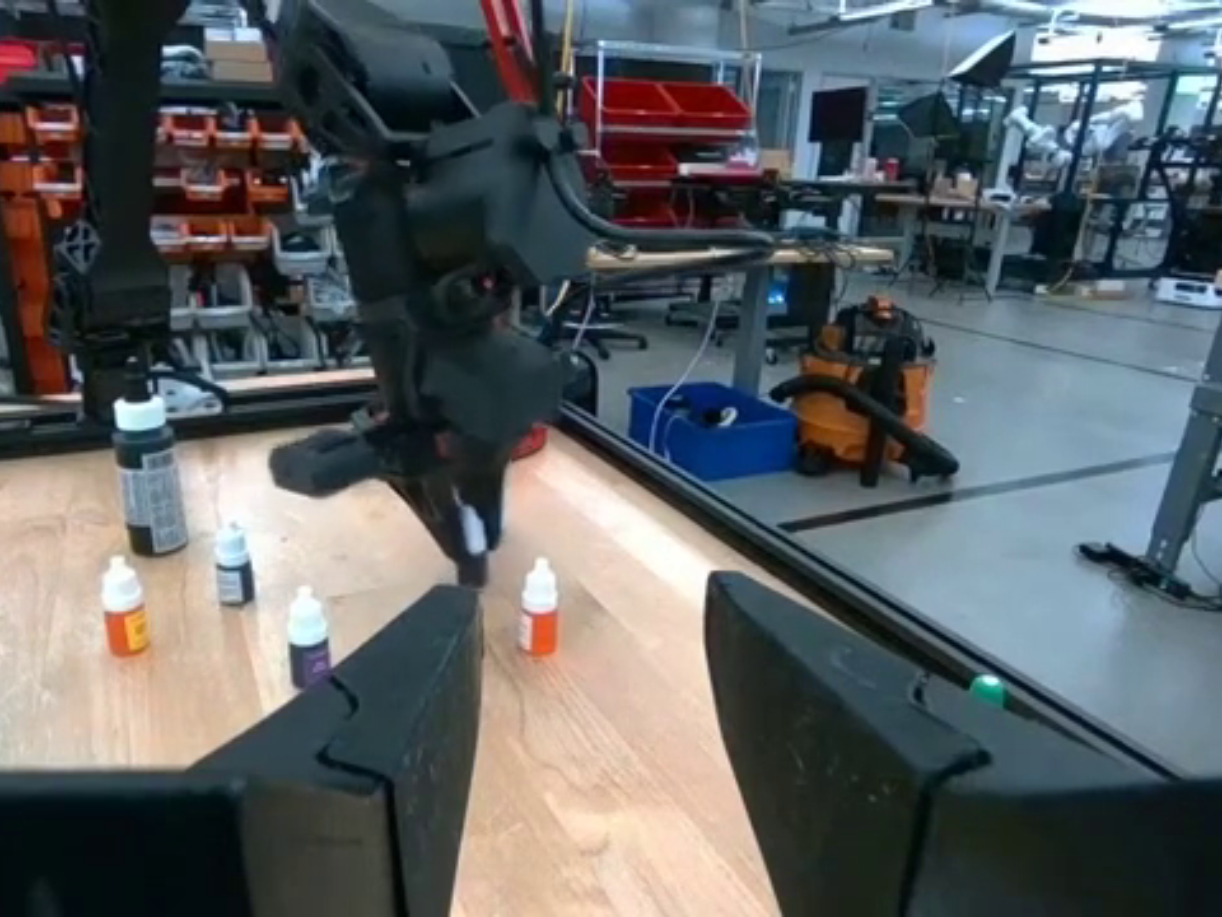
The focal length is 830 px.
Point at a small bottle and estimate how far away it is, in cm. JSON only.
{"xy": [123, 589], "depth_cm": 40.2}
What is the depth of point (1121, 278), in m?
5.05
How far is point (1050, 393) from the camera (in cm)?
401.1
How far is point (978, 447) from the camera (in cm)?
329.6
